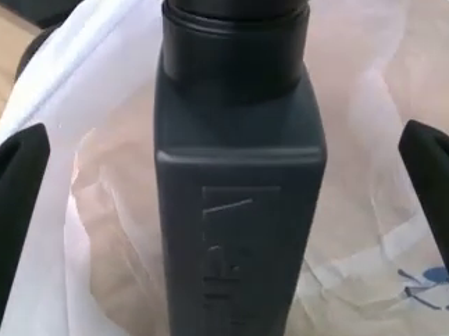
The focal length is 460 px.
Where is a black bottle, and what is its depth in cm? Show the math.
Pixel: (241, 139)
Endpoints: (156, 144), (324, 144)
Size in pixels = 324 - 156 = 168 px
Physical size ~ 3.1 cm
Distance from the camera = focal length * physical size / size in pixels = 460 * 3.1 / 168 = 8.5 cm
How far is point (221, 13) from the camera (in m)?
0.082
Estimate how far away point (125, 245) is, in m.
0.177
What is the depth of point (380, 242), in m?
0.193
